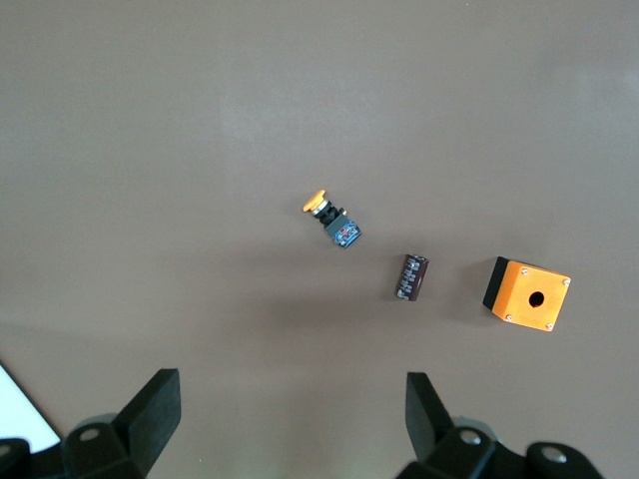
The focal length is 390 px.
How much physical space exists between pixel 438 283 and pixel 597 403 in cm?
32.9

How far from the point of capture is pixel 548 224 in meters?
0.55

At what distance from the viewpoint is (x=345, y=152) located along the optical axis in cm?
52.2

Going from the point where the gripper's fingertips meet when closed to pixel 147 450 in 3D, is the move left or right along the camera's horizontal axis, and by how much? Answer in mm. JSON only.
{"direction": "left", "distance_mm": 45}

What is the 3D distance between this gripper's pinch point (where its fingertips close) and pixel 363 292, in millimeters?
401

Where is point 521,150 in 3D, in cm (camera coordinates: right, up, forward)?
(27.5, 12.5, 52.9)

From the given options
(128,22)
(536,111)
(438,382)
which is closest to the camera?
(128,22)

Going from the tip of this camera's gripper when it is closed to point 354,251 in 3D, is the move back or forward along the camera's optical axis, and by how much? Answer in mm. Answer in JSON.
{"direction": "forward", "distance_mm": 383}

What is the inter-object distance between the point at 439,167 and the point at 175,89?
14.47 inches

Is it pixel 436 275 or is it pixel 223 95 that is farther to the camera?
pixel 436 275

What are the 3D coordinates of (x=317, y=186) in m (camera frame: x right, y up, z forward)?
(-0.007, 0.075, 0.529)

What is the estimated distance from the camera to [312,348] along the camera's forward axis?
571 millimetres

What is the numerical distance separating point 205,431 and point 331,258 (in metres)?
0.33

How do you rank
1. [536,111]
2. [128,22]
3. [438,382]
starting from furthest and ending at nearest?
1. [438,382]
2. [536,111]
3. [128,22]

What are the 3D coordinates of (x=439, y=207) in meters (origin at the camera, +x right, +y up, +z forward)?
(0.164, 0.048, 0.539)

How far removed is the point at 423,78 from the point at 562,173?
236 millimetres

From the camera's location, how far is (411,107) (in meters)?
0.51

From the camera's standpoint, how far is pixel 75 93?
1.637 ft

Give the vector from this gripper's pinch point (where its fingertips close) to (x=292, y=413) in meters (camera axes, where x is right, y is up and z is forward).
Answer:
(-0.035, -0.204, 0.425)

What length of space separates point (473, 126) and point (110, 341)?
598 millimetres

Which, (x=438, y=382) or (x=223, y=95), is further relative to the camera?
(x=438, y=382)

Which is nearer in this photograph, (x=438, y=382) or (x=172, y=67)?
(x=172, y=67)

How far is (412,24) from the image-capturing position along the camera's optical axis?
49.6 centimetres

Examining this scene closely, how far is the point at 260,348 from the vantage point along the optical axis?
0.57 m

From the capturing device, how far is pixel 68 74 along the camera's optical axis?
19.48 inches

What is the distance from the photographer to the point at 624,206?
0.55 m

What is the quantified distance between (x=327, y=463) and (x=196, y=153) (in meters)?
0.51
